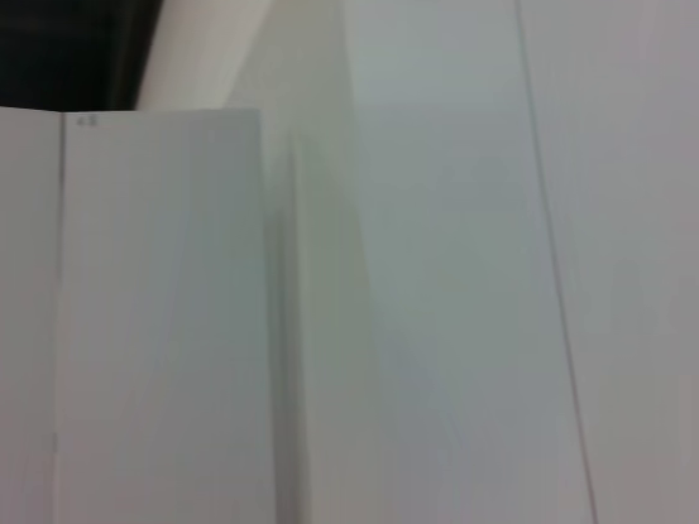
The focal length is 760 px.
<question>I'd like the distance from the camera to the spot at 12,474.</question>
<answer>roughly 125.6 cm</answer>
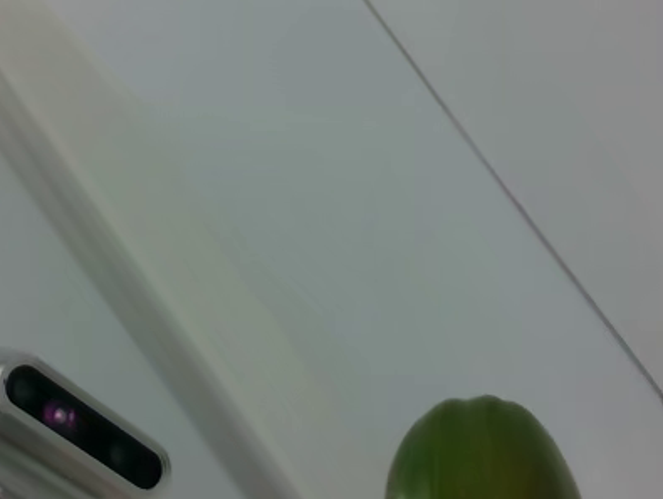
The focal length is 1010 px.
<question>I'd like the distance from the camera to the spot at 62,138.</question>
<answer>roughly 108.5 cm</answer>
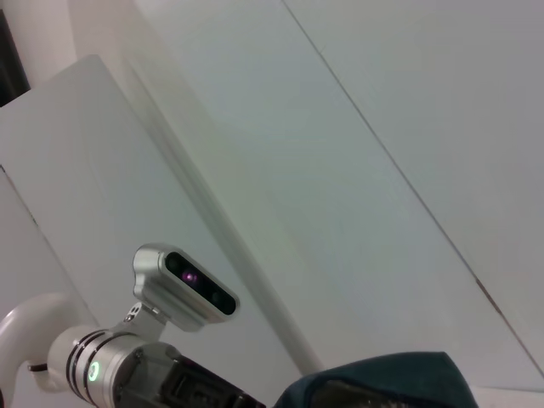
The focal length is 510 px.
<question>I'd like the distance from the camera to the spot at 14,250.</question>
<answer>roughly 127.4 cm</answer>
